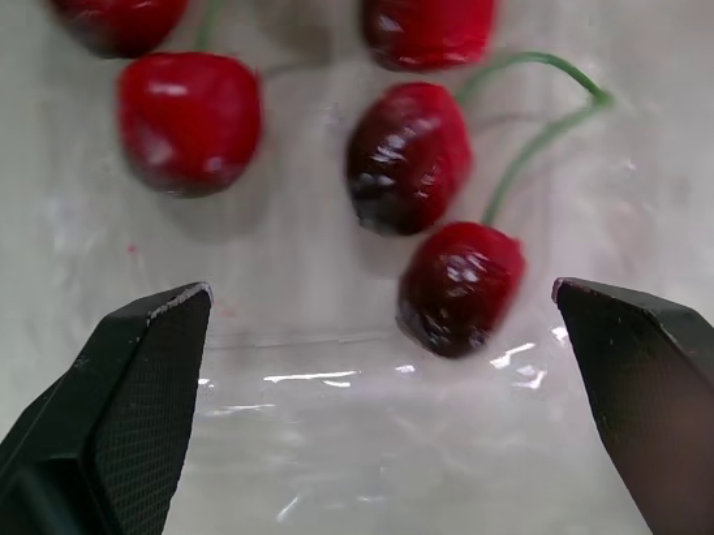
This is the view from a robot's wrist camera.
[request] How far away from the viewer does the surface at <403, 74> sit in inches? Answer in JSON.
[reply] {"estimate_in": 4.5}
[request] How far away from the viewer does the surface at <659, 145> sit in inches? Answer in JSON.
[reply] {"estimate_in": 4.6}
[request] How far away from the viewer does the surface at <371, 404> sit in inches? Answer in JSON.
[reply] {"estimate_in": 4.9}
